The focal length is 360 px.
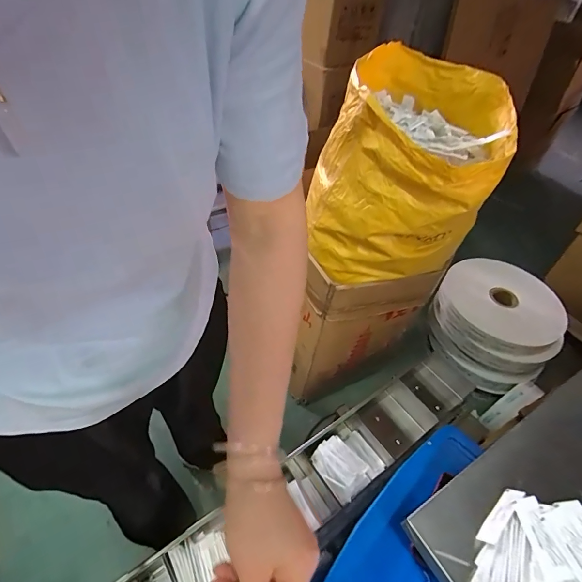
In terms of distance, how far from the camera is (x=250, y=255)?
1.042 feet

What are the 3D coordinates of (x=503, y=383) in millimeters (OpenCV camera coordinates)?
(724, 315, 1239)

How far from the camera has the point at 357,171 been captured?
2.459 ft

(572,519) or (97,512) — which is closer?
(572,519)

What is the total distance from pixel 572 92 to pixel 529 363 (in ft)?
6.252

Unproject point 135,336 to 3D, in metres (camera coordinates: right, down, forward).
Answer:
(-0.146, 0.043, 0.343)

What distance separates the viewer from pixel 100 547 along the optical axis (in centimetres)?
102.5

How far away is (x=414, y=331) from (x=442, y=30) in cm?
139.3

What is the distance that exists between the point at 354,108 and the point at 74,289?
645 mm

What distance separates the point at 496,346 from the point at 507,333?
2.36 inches

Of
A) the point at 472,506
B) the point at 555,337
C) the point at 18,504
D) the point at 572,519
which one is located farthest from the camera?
the point at 555,337

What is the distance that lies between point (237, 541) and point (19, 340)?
0.204 meters

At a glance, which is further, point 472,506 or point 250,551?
point 472,506

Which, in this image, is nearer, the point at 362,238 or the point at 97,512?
the point at 362,238

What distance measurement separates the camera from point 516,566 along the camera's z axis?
45.9cm

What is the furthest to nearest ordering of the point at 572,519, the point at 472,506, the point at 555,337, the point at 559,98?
the point at 559,98 > the point at 555,337 > the point at 472,506 > the point at 572,519

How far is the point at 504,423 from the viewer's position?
1.041 m

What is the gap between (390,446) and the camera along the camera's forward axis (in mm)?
895

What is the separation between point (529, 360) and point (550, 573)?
2.806 ft

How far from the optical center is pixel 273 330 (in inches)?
12.15

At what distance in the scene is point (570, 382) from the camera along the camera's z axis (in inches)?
31.75

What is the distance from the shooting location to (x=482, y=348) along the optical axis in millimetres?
1170

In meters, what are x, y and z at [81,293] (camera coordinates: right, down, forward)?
(-0.141, 0.001, 0.244)
